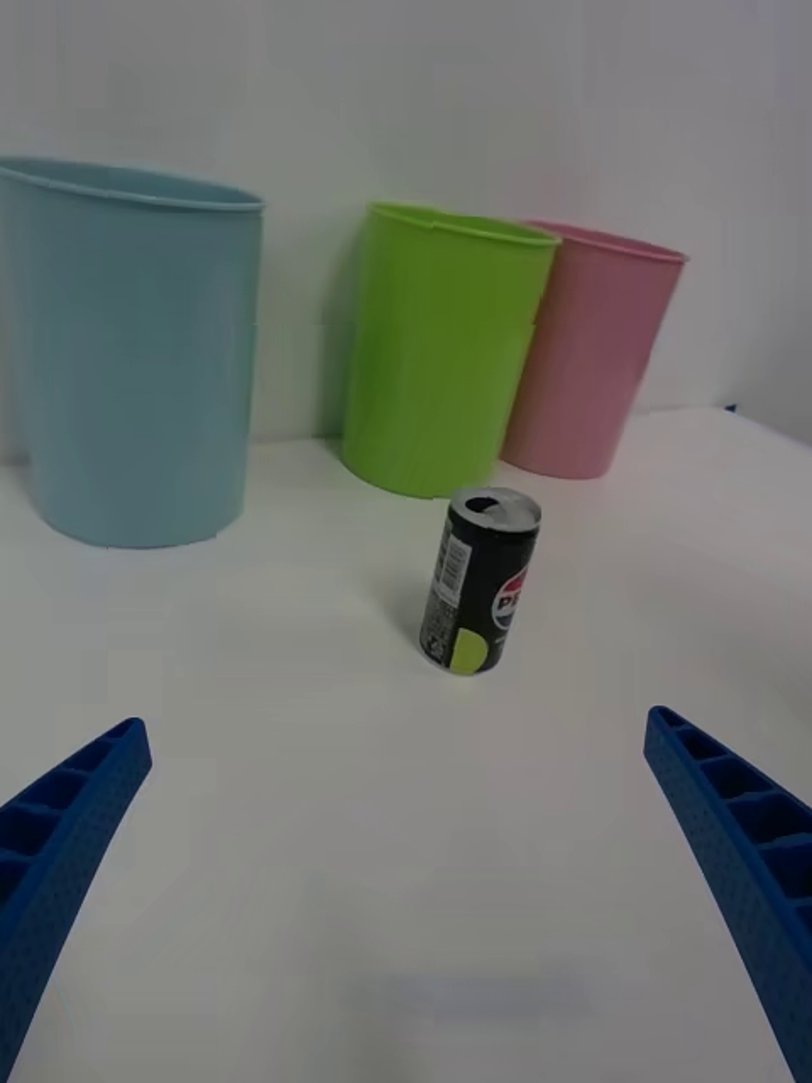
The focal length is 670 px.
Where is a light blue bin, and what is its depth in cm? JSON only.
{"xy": [132, 349], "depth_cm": 38.7}
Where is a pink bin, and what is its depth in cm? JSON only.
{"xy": [592, 349], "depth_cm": 61.7}
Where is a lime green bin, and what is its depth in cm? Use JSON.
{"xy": [444, 349], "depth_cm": 52.9}
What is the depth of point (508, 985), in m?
0.245
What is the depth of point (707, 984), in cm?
25.6
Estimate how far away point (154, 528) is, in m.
0.455
